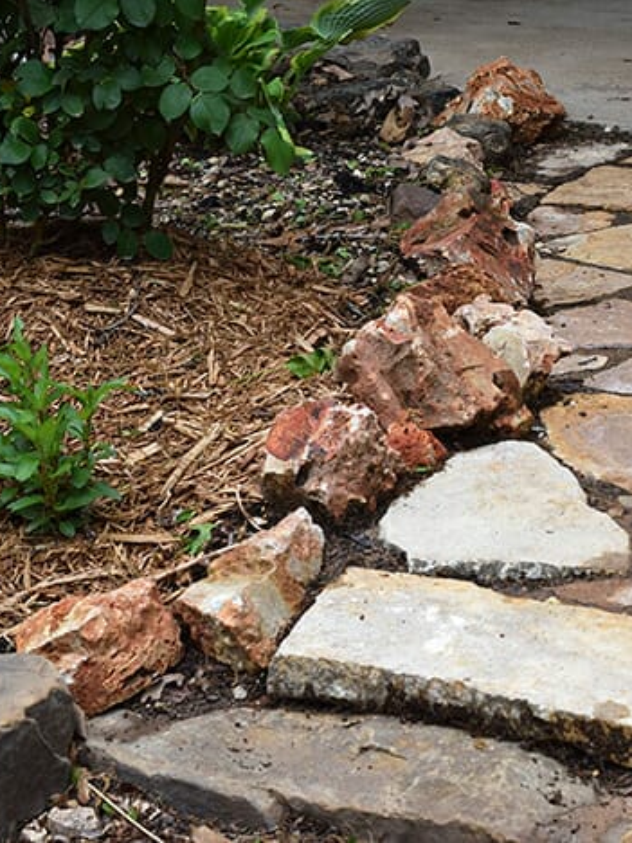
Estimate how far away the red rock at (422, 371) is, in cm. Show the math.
Edges: (388, 308), (517, 426)
True size ≈ 30.4 cm
Size in pixels = √((517 − 388)² + (426 − 308)²) = 175 px
Focal length ≈ 1820 px
Distance = focal length × true size ÷ size in pixels = 1820 × 30.4 ÷ 175 = 316.2 cm
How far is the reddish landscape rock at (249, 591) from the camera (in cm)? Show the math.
Edges: (322, 529), (203, 653)
True size ≈ 25.1 cm
Size in pixels = √((322 − 203)² + (653 − 529)²) = 172 px
Distance = focal length × true size ÷ size in pixels = 1820 × 25.1 ÷ 172 = 265.6 cm
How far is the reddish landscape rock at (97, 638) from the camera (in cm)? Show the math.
Edges: (27, 654), (149, 577)
True size ≈ 20.3 cm
Size in pixels = √((149 − 27)² + (654 − 577)²) = 144 px
Distance = focal length × true size ÷ size in pixels = 1820 × 20.3 ÷ 144 = 256.6 cm
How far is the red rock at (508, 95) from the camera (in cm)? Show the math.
Edges: (462, 89), (564, 117)
True size ≈ 29.8 cm
Size in pixels = √((564 − 462)² + (117 − 89)²) = 106 px
Distance = focal length × true size ÷ size in pixels = 1820 × 29.8 ÷ 106 = 511.7 cm
